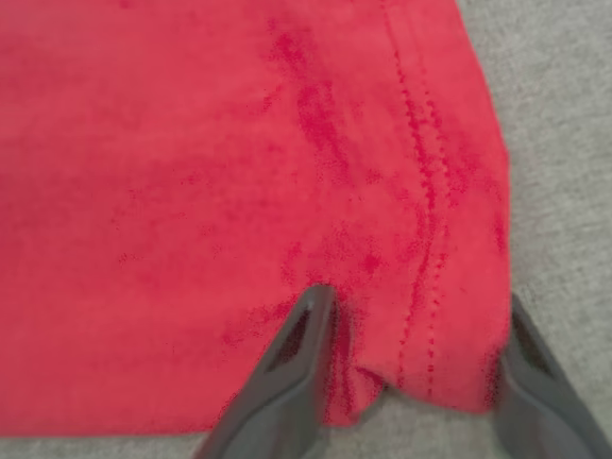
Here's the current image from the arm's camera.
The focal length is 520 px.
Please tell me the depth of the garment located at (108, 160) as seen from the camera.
Roughly 12.5 centimeters
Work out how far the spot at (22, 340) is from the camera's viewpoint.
Roughly 11.5 centimeters
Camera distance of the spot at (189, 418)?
Roughly 10.1 centimeters
